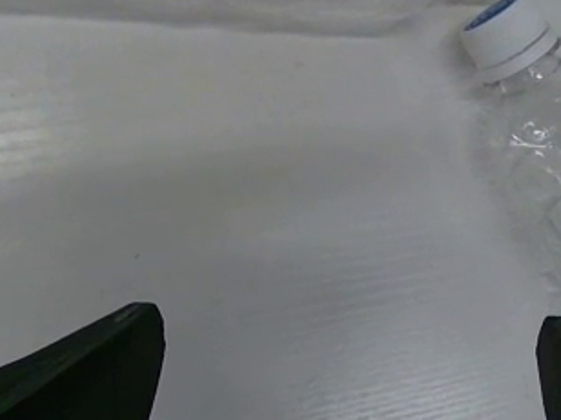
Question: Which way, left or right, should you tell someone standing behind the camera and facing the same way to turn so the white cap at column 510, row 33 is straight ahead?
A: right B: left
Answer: A

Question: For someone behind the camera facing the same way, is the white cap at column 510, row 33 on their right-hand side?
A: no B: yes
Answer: B

